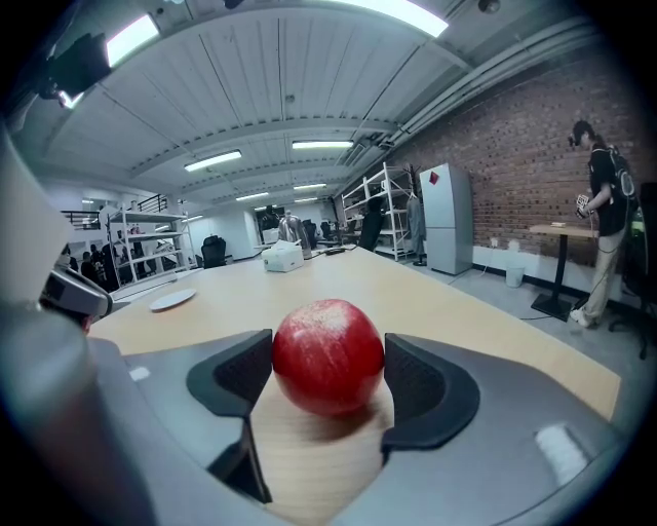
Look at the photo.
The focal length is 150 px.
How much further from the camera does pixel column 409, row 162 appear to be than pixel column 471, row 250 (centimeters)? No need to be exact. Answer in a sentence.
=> Depth difference is 94cm.
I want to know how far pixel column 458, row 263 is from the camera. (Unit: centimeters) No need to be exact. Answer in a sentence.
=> That's 181cm.
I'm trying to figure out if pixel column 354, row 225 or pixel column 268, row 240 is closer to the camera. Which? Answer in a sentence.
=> Pixel column 268, row 240 is nearer.
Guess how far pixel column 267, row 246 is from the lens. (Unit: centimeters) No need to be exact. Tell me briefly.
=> Depth: 254cm.
